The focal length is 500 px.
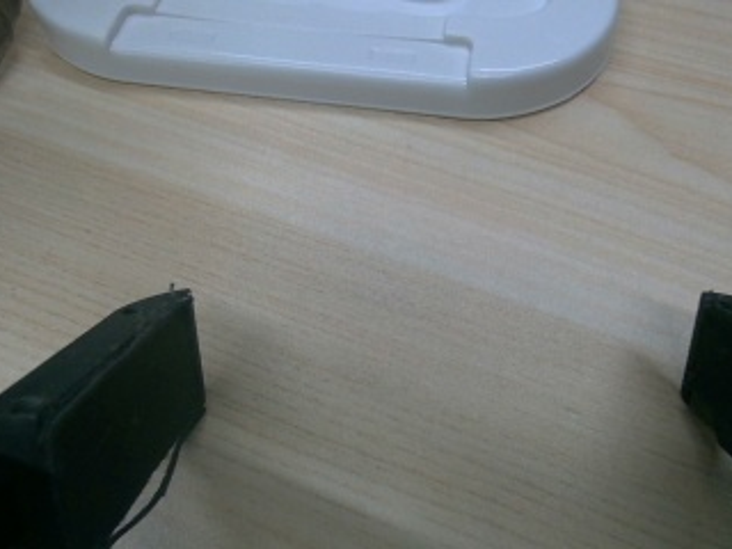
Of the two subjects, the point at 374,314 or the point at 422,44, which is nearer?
the point at 374,314

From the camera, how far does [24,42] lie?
153 mm

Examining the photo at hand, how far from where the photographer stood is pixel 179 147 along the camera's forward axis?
130 mm

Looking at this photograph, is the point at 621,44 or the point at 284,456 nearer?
the point at 284,456

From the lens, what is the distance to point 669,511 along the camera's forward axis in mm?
85

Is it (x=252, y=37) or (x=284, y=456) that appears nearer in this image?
(x=284, y=456)

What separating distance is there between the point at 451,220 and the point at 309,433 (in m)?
0.06

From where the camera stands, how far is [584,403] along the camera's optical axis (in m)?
0.09

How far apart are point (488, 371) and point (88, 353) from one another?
2.72 inches

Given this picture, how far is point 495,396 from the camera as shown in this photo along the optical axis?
0.315 ft

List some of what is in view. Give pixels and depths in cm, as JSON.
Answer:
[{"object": "white lid", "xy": [371, 44], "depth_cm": 12.9}]

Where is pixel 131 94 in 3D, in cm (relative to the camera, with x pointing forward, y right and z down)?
(14.0, -6.4, -4.9)

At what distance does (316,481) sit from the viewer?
0.09 m

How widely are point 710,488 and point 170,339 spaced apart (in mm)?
96

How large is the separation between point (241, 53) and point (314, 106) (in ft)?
0.07

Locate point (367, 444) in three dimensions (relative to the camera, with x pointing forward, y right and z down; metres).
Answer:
(0.094, 0.000, 0.032)

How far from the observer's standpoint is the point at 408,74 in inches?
4.84

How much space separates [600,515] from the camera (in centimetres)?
8.5
